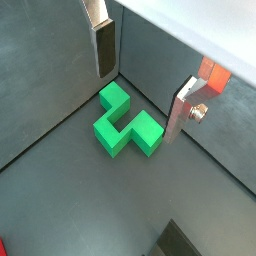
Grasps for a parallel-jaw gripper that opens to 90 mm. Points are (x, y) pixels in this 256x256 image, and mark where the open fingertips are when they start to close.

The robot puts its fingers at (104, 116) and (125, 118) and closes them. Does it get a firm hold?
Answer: Yes

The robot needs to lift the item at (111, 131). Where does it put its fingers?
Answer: [[121, 125], [138, 154]]

